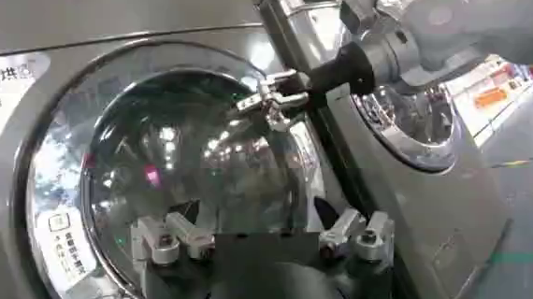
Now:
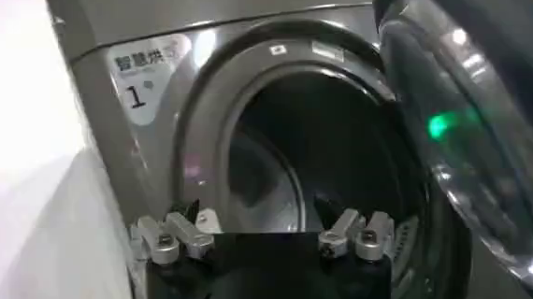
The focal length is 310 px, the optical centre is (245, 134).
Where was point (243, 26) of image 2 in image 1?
[111, 46]
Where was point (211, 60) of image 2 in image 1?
[70, 77]
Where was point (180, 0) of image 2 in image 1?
[44, 19]
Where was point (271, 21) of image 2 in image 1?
[142, 41]
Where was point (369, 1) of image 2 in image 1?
[255, 22]
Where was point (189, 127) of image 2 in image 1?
[38, 143]
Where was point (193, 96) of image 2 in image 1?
[45, 113]
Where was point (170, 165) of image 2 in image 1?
[13, 179]
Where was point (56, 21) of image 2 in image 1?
out of view
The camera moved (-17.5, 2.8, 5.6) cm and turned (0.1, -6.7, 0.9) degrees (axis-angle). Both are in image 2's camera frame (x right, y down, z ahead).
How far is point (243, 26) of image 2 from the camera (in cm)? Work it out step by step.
Same point in image 1: (111, 46)
Lens distortion: small
With the camera's turn undone = (111, 46) rotated by (-0.1, 6.7, -0.9) degrees = (151, 52)
Parallax in x = 151 - 243 = -92 px
Pixels from centre = 151 - 245 = -94 px
Depth = (focal length × move right - pixels from centre × move ahead) / parallax = (310 × (-17.5) - (-94) × 5.6) / (-92) = (-5425 - (-526.4)) / (-92) = -4898.6 / (-92) = 53.2 cm
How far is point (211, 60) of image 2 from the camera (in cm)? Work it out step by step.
Same point in image 1: (70, 77)
Lens distortion: small
With the camera's turn undone = (70, 77) rotated by (-0.1, 6.7, -0.9) degrees = (114, 83)
Parallax in x = 114 - 211 = -97 px
Pixels from centre = 114 - 245 = -131 px
Depth = (focal length × move right - pixels from centre × move ahead) / parallax = (310 × (-17.5) - (-131) × 5.6) / (-97) = (-5425 - (-733.6)) / (-97) = -4691.4 / (-97) = 48.4 cm
